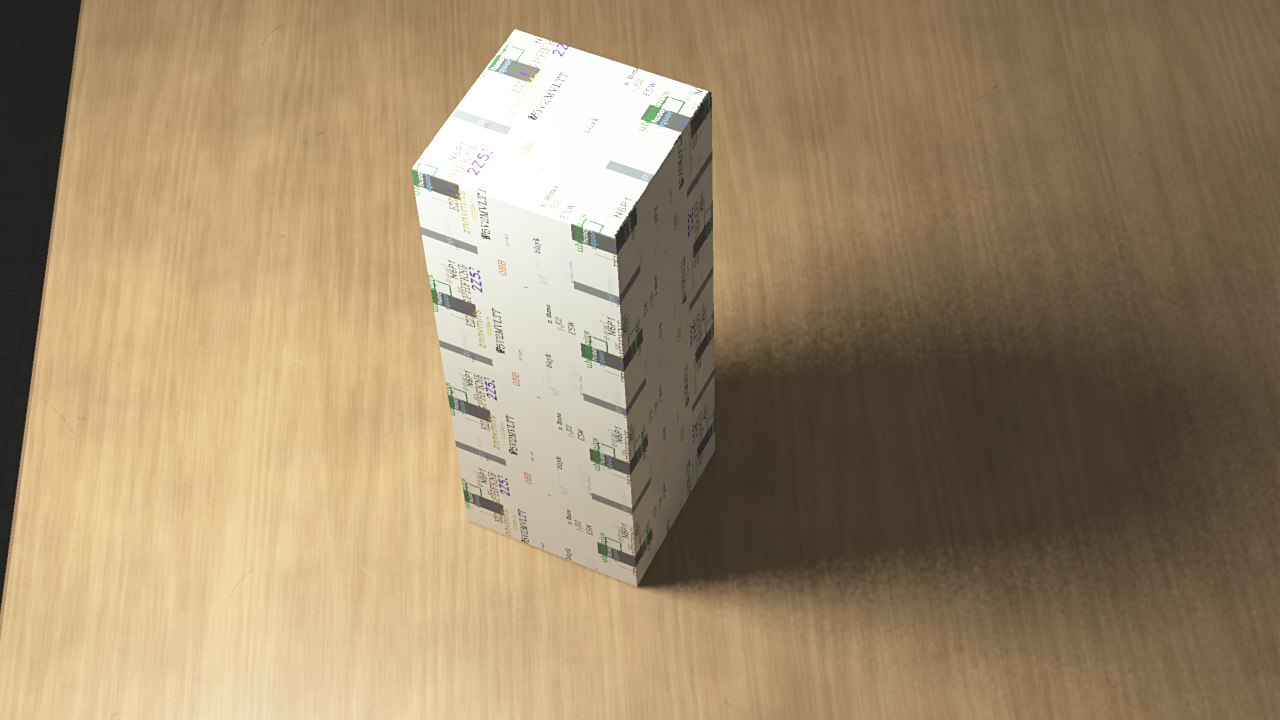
Operator: How far into the scene is the box near [575, 299], counting from the camera?
[A] 48.1 centimeters
[B] 70.5 centimeters
[C] 32.9 centimeters
[D] 103.3 centimeters
Robot: B
Operator: How far into the scene is point [669, 354], counting from the camera?
[A] 76.3 centimeters
[B] 52.7 centimeters
[C] 110.4 centimeters
[D] 159.9 centimeters
Robot: A
Operator: How far into the scene is point [580, 283], counting from the camera?
[A] 69.8 centimeters
[B] 41.4 centimeters
Robot: A
